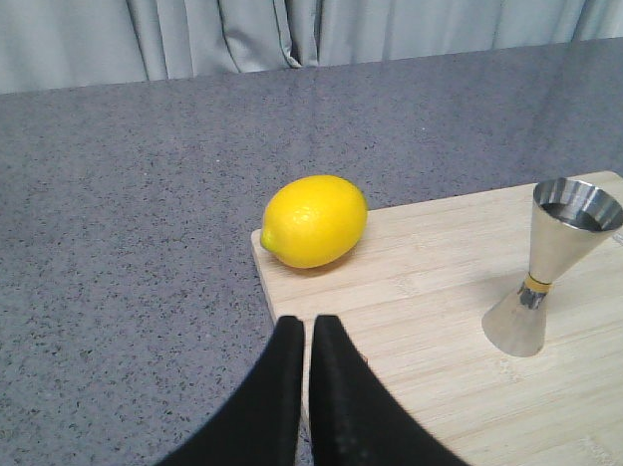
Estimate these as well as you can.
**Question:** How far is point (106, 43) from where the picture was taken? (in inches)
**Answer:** Somewhere near 22.7 inches.

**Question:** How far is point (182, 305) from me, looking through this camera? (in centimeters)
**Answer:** It's about 36.9 centimeters away.

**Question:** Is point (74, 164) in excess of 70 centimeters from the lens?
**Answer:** No.

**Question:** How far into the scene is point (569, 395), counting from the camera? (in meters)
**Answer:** Close to 0.314 meters.

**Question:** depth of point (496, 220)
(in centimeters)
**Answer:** 43.5 centimeters or so.

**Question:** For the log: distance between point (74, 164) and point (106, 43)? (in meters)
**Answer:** It's about 0.183 meters.

